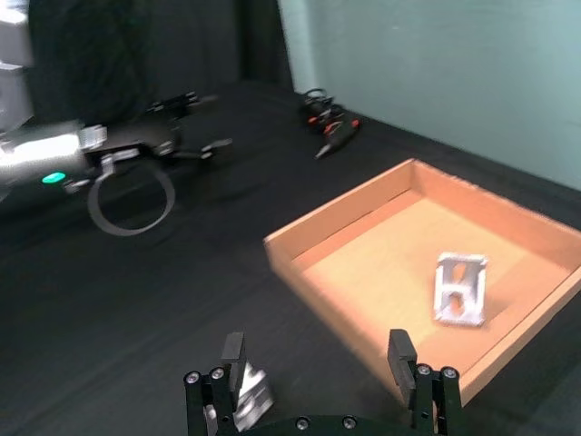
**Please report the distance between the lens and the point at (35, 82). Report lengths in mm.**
I'd estimate 729 mm.

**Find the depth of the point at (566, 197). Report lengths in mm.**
About 383 mm from the camera.

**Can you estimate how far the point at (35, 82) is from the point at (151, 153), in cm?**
The distance is about 56 cm.

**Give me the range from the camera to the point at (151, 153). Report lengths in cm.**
Somewhere near 37 cm.

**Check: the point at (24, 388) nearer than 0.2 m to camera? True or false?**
False

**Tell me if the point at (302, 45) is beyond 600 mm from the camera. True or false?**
True

